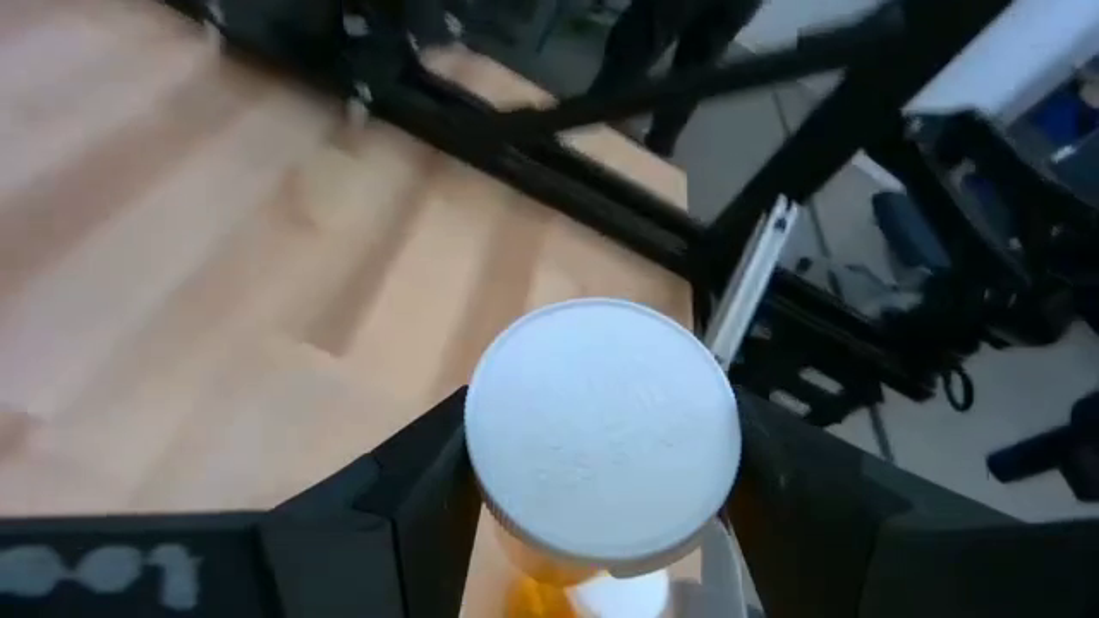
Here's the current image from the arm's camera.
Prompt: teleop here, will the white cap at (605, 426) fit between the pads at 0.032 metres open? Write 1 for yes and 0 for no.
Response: 0

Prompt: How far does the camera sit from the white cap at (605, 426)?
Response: Approx. 0.086 metres.

